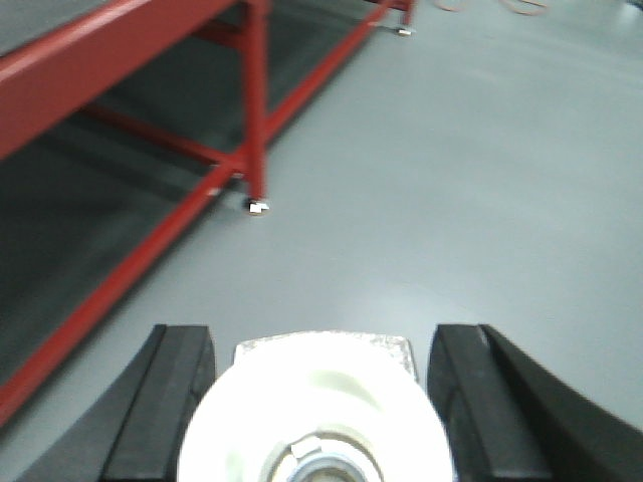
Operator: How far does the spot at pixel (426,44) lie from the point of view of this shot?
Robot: Somewhere near 2.43 m.
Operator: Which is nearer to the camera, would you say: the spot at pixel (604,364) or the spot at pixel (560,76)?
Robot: Looks like the spot at pixel (604,364).
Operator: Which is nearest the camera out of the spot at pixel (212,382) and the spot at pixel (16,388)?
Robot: Looks like the spot at pixel (212,382).
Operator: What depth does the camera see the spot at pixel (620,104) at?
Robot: The camera is 2.17 m from the spot at pixel (620,104).
